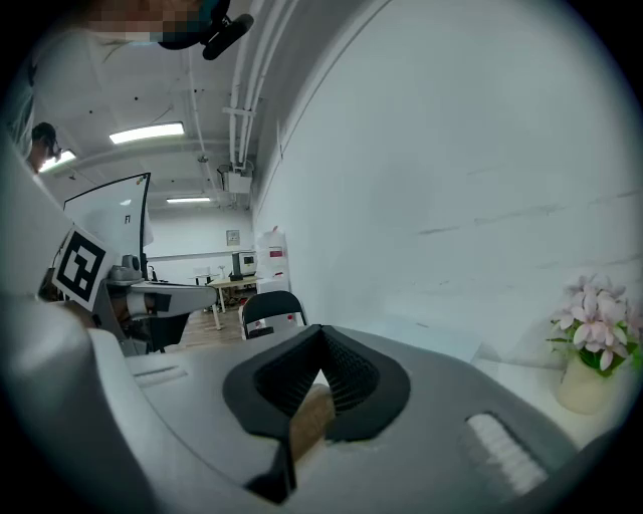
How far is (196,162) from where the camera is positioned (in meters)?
2.526

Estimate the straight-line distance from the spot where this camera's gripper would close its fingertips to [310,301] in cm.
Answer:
95.5

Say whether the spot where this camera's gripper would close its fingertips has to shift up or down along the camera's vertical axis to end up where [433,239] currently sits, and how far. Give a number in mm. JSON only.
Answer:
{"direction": "up", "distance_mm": 88}

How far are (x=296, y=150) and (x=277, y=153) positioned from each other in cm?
65.9

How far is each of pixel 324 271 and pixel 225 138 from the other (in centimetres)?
326.5

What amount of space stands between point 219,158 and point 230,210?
236.8 centimetres

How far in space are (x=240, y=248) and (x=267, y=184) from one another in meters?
3.467

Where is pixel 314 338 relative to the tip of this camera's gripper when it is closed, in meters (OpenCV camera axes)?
(0.002, 0.006, -0.010)

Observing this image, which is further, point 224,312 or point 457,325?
point 224,312

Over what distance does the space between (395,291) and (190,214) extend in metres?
5.954

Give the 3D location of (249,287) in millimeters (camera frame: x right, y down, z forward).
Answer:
(-2426, 1134, 4692)

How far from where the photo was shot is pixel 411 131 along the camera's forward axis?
0.324 meters

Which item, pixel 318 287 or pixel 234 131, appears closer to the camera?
pixel 318 287

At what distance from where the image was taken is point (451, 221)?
28.5 centimetres

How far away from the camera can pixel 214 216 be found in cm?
436.9

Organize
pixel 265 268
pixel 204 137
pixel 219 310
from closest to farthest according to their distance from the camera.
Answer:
pixel 265 268 → pixel 204 137 → pixel 219 310

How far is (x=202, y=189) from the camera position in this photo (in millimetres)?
3529

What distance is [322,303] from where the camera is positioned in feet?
2.862

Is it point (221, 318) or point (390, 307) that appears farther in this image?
point (221, 318)

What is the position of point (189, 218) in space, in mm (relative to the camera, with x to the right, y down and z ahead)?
(-4368, -1152, 3972)

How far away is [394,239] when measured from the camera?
0.433 m

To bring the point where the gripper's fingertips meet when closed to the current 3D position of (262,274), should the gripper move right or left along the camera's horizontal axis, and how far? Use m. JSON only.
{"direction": "left", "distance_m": 0.574}

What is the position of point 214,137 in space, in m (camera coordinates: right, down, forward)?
(-2.048, -2.206, 2.086)

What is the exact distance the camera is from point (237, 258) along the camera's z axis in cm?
260.4

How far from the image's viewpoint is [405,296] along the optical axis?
0.407 m

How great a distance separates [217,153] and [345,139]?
127.18 inches

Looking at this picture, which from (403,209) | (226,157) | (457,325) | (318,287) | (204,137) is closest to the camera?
(457,325)
